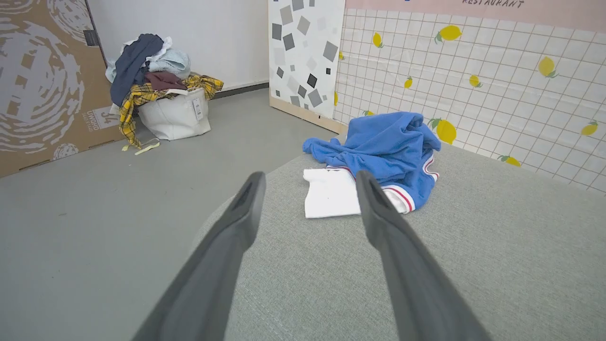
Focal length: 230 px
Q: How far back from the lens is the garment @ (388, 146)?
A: 34.1 centimeters
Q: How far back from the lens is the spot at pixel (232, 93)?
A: 191.7 centimeters
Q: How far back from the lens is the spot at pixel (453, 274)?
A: 24.2 centimeters
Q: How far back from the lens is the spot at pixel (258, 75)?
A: 199.3 centimeters
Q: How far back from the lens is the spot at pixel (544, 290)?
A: 22.2 centimeters
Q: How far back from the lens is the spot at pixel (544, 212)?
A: 31.7 centimeters
